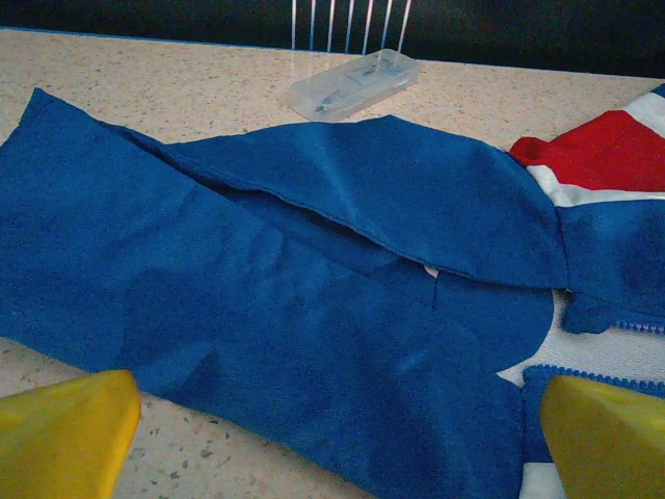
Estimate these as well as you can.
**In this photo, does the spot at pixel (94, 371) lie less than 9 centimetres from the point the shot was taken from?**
No.

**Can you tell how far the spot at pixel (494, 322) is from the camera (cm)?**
19.5 centimetres.

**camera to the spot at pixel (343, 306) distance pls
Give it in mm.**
189 millimetres.

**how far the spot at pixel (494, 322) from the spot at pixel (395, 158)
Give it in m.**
0.120 metres.

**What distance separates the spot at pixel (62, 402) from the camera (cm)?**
7.5 centimetres.

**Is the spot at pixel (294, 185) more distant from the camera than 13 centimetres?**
Yes.

